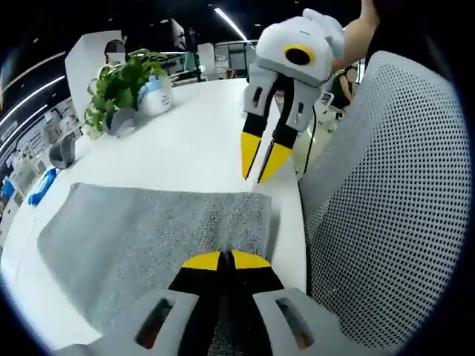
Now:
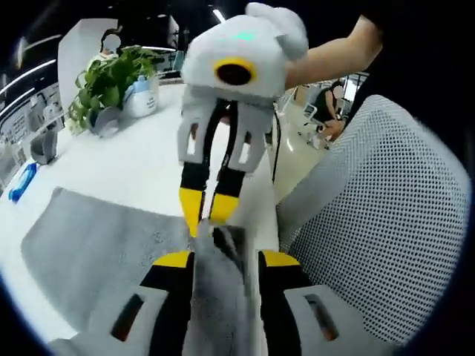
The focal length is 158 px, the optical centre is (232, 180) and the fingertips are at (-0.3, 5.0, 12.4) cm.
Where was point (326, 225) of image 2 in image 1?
[351, 195]
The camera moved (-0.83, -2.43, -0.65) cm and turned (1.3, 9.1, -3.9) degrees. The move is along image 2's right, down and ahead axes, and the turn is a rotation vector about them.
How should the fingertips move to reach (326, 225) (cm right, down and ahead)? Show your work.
Match in image 1: (351, 195)
Lens distortion: too large to triangulate
Estimated depth ≈ 14.5 cm
Right of the camera ≈ 10.4 cm
Down from the camera ≈ 4.9 cm
Offset = (right, down, depth) − fingertips = (10.4, 4.9, 14.5) − (-0.3, 5.0, 12.4) = (10.7, -0.1, 2.1) cm
Between the fingers? no
